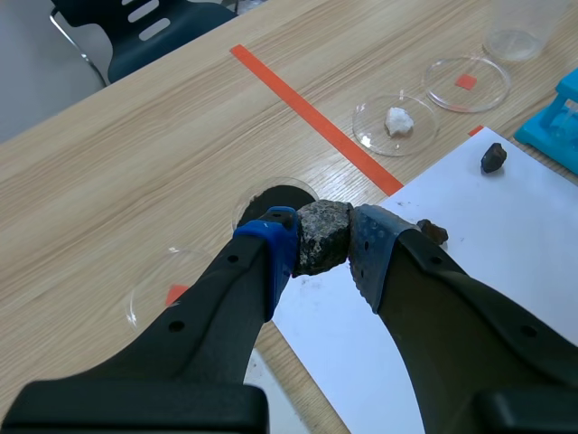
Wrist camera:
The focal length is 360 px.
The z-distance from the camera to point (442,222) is 13 inches.
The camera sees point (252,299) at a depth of 4 inches.
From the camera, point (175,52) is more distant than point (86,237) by 6 inches.
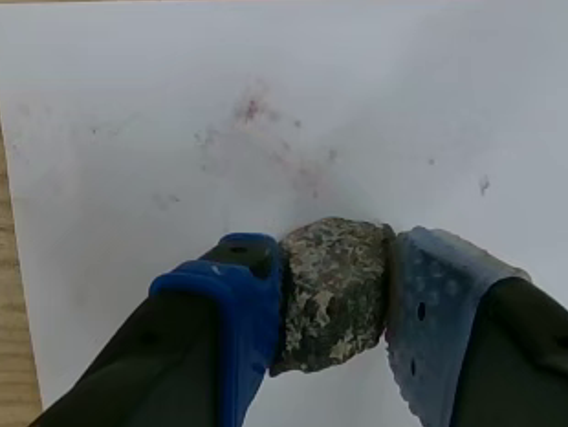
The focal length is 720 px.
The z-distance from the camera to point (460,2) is 4 inches.
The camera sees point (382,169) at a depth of 5 inches.
